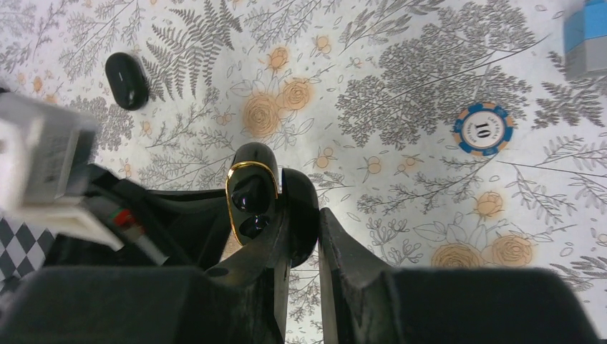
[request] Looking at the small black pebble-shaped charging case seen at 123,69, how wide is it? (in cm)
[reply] 4.0 cm
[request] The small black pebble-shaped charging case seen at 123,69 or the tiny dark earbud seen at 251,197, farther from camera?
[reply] the small black pebble-shaped charging case
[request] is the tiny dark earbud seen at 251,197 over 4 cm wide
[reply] no
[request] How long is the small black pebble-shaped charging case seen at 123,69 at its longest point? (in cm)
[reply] 6.5 cm
